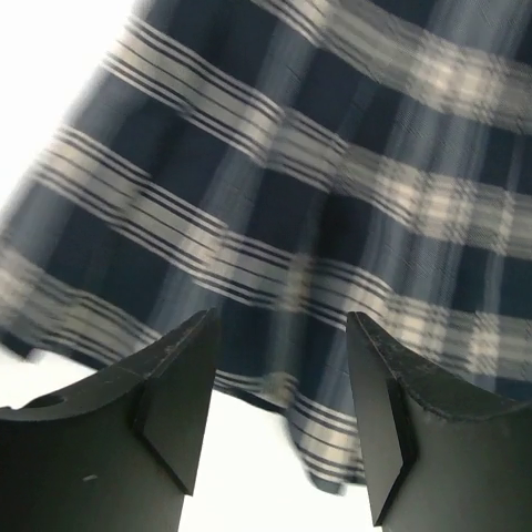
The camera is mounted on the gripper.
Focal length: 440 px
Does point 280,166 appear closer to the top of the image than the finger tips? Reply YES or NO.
YES
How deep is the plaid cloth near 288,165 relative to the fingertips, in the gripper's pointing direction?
15.1 cm
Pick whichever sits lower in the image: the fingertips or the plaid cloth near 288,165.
the fingertips
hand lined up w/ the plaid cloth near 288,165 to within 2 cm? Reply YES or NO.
NO
